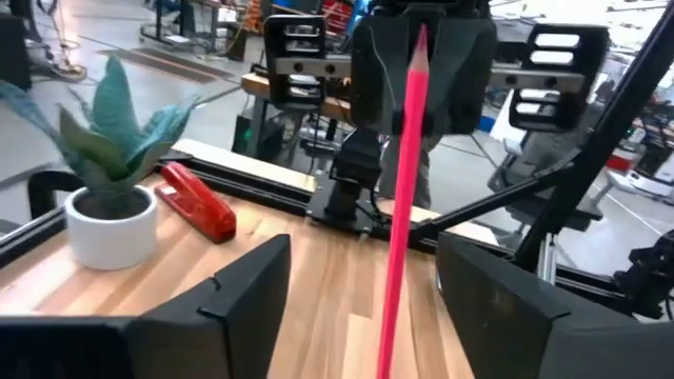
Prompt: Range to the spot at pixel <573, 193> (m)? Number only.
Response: 0.563

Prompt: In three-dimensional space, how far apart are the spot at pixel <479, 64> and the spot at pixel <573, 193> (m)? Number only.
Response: 0.514

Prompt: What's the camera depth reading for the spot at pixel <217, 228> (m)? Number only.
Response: 0.521

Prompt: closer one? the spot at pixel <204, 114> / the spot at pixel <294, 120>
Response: spot at pixel <294, 120>

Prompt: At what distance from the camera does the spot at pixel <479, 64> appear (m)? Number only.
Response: 0.167

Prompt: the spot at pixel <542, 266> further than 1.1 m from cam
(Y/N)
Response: N

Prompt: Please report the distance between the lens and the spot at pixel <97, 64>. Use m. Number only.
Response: 3.793

